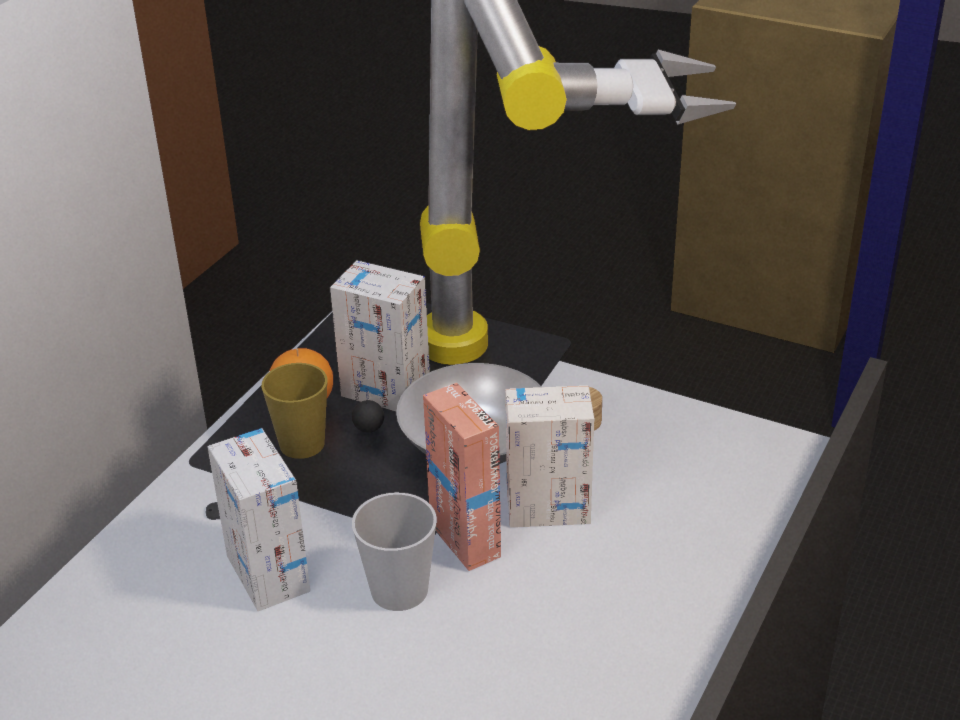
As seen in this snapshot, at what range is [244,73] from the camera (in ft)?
14.406

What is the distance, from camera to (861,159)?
2.855 meters

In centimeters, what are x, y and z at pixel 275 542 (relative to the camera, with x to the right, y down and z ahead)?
(-21.0, 18.8, 145.4)

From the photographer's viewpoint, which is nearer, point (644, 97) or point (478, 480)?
point (478, 480)

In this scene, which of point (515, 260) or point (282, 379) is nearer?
point (282, 379)

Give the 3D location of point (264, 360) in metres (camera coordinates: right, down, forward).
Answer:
(-0.483, 0.001, 3.168)

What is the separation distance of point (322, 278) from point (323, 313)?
0.152 metres

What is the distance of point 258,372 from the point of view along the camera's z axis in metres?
3.132

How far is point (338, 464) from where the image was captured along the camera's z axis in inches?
66.31

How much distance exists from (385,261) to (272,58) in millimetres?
1287

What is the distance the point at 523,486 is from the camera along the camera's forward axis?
1.554 meters

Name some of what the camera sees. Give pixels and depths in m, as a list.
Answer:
- box (549, 455): 1.530 m

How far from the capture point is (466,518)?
1489 mm

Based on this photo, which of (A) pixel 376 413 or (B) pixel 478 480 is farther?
(A) pixel 376 413

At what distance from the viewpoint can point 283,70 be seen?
14.443 feet

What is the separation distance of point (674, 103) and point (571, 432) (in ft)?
1.342

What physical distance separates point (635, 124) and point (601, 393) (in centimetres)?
239.9

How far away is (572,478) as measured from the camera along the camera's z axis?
1.551 meters
